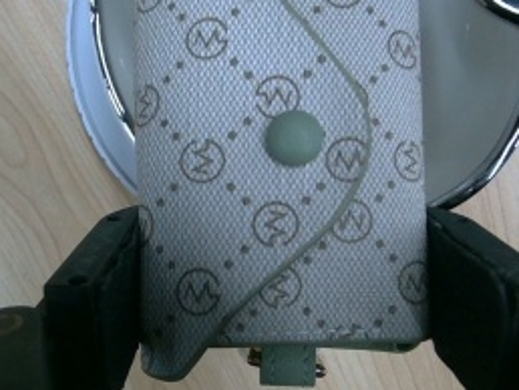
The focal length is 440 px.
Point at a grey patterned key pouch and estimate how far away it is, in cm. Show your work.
Position in the image: (282, 157)
Endpoints: (139, 175), (421, 175)
Span in pixels = 421 - 139 = 282 px
Actual span ~ 4.9 cm
Distance from the camera = focal length * actual span / span in pixels = 440 * 4.9 / 282 = 7.6 cm
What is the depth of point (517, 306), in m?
0.06
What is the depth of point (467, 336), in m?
0.07
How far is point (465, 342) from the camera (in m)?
0.07
